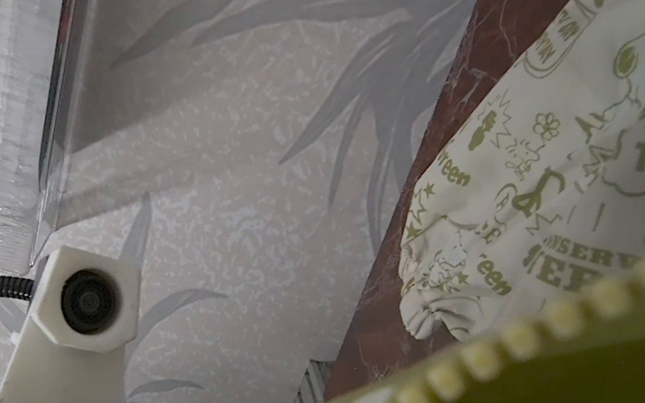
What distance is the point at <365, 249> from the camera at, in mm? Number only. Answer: 632
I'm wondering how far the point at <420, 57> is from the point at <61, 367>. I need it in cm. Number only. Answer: 49.7
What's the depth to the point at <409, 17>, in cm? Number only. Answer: 57.6
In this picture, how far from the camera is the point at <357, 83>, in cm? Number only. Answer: 58.3
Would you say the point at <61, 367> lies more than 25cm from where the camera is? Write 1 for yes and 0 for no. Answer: 0
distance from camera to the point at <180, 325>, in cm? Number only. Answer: 61.3
